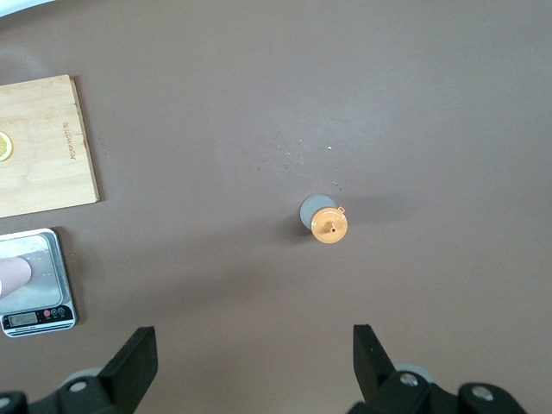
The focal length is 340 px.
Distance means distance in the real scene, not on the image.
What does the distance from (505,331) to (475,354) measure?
2.94 inches

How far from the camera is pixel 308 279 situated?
660mm

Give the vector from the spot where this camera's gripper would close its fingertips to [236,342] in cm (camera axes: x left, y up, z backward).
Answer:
(7.3, -21.4, -51.3)

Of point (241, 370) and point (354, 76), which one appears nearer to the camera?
point (354, 76)

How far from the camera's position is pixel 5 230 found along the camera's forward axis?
0.658 meters

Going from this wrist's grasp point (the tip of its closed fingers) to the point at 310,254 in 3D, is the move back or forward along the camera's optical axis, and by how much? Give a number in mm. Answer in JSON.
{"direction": "forward", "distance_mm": 490}

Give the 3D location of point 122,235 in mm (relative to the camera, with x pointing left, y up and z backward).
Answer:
(308, -53, -656)

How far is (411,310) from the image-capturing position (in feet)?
2.176

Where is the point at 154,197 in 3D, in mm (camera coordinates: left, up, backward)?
(239, 22, -647)

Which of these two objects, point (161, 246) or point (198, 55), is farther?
point (161, 246)

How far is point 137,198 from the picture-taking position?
0.648 m

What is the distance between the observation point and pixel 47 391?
0.695 meters

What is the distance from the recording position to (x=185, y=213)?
0.649 m

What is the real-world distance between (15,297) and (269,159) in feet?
1.823

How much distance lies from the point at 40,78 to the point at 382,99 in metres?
0.646

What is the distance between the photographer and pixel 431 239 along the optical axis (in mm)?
647

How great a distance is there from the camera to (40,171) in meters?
0.629

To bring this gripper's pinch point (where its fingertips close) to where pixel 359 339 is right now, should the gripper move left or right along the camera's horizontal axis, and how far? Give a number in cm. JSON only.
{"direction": "right", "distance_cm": 4.4}

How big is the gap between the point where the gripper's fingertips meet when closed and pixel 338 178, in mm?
504

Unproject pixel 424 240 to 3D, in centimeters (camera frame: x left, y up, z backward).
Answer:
(-28.6, -6.2, -64.7)

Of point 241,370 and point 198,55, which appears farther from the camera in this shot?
point 241,370

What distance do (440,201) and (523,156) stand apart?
0.578 ft

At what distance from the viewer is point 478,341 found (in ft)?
2.191

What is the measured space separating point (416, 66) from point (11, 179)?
791 mm

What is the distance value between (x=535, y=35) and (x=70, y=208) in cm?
93.1
